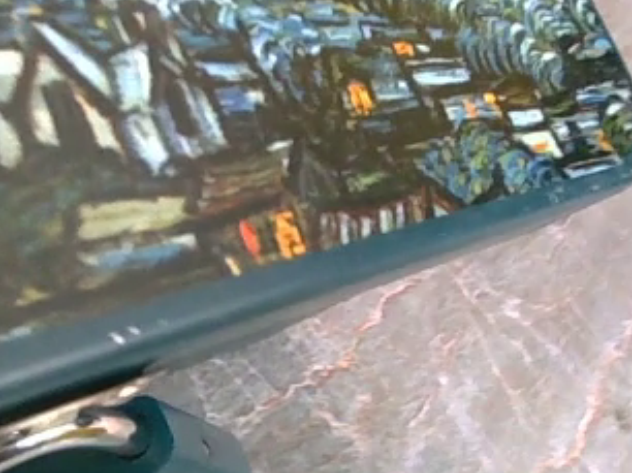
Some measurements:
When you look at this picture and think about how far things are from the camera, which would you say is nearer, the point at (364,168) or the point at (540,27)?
point at (364,168)

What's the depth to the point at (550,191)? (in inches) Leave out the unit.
3.4

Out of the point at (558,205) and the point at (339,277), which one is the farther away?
point at (558,205)

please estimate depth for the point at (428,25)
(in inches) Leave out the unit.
3.3

